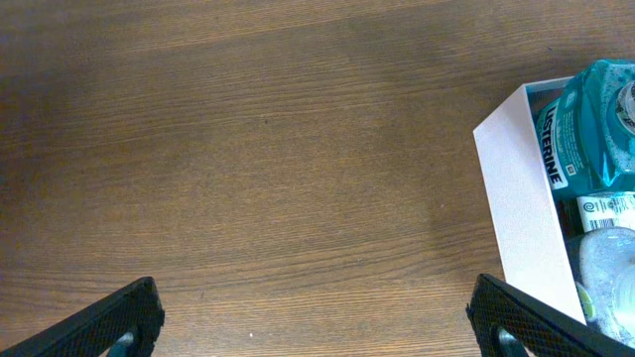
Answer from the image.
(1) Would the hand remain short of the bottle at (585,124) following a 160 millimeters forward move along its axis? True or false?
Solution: False.
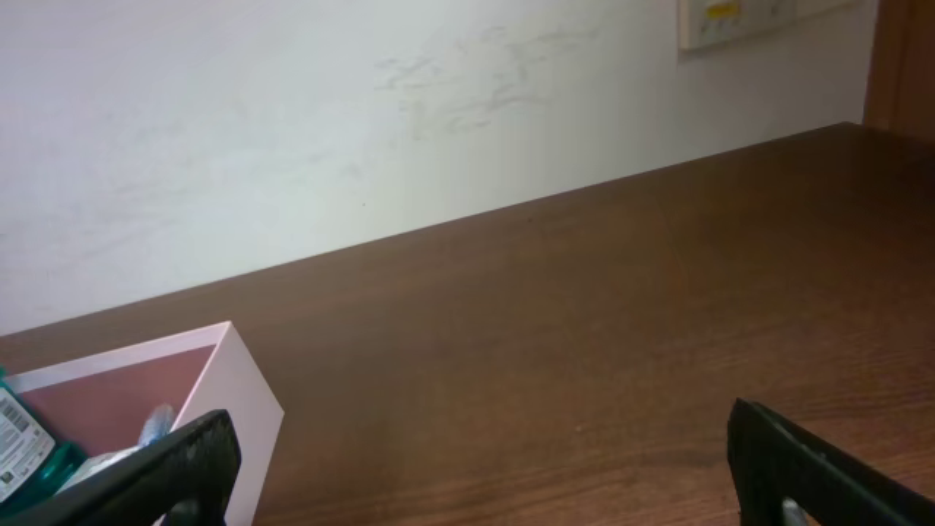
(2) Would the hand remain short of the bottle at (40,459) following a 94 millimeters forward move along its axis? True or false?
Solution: True.
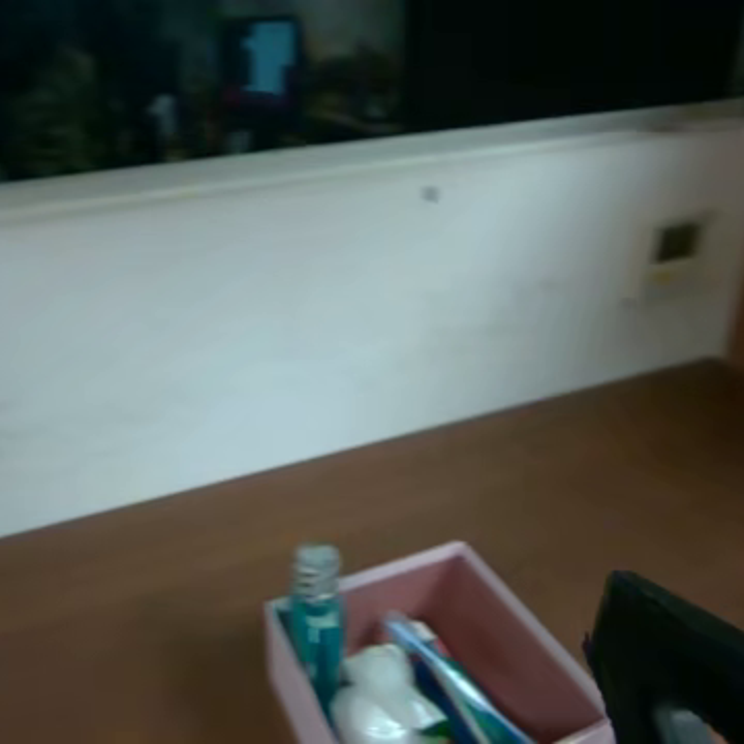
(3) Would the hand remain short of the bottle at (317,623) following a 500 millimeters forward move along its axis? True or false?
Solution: False.
